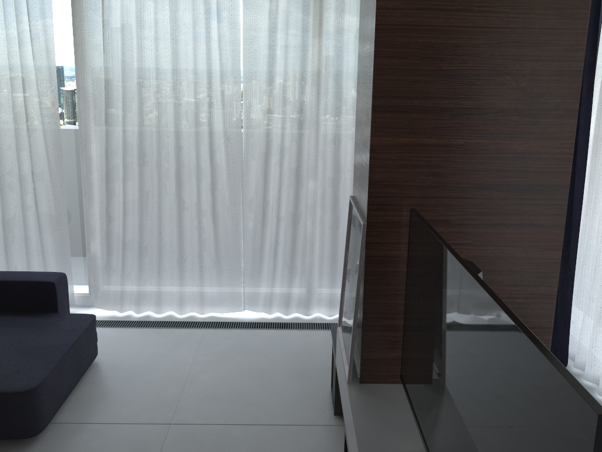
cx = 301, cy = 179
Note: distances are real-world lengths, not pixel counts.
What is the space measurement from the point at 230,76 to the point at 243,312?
5.82ft

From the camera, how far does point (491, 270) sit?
2.10m

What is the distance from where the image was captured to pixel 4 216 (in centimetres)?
377

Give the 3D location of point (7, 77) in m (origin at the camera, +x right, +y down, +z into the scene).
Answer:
(-2.07, -0.72, 3.67)

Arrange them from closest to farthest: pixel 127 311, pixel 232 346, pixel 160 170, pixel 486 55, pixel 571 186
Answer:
pixel 486 55
pixel 571 186
pixel 232 346
pixel 160 170
pixel 127 311

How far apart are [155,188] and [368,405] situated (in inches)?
90.9

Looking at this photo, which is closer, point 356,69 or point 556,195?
point 556,195

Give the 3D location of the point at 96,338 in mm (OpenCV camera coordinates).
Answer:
(-1275, 985, 3232)

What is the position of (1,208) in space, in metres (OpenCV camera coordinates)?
(-2.17, 0.21, 3.77)

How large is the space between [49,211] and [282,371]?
2.09 m

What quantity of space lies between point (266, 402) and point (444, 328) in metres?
1.71

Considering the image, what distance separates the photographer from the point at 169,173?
3753 mm

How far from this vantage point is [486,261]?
6.87 ft

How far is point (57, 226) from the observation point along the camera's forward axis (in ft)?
12.6

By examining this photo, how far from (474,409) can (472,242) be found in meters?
0.93

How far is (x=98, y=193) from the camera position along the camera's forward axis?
3762 mm

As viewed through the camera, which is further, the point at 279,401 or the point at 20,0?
the point at 20,0

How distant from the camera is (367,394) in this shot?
6.95 feet

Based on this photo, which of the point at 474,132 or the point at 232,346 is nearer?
the point at 474,132

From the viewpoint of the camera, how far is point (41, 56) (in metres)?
3.62

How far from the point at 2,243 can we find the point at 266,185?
2049 millimetres

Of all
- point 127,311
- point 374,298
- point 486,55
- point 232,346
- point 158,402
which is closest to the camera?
point 486,55

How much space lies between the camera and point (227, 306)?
154 inches
